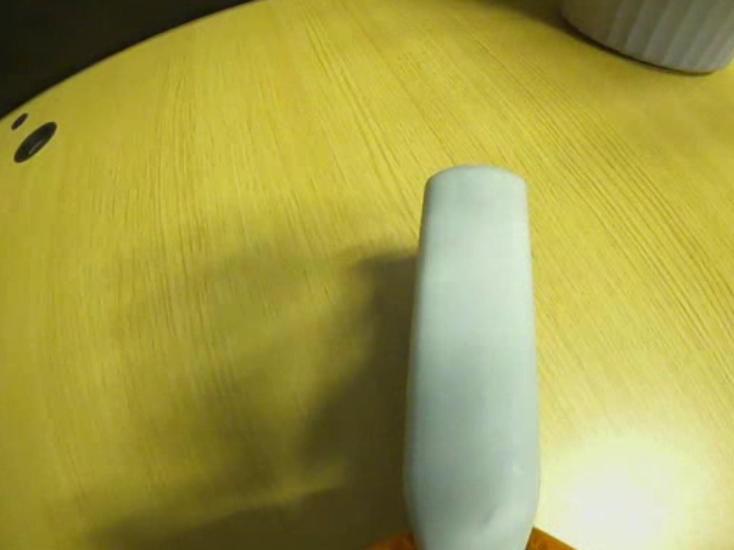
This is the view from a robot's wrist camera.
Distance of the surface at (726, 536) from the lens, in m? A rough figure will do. The surface at (726, 536) appears at a camera distance of 0.13 meters.
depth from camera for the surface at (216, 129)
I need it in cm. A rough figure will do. The distance between the lens and the surface at (216, 129) is 27 centimeters.
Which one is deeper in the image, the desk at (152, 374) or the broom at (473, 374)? Between the broom at (473, 374) and the desk at (152, 374), the greater distance from the camera belongs to the desk.
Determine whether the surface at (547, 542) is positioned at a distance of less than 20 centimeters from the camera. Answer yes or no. yes
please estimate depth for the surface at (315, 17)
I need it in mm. Seen from the camera, the surface at (315, 17) lies at a depth of 334 millimeters.
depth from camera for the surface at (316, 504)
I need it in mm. The surface at (316, 504) appears at a camera distance of 168 millimeters.
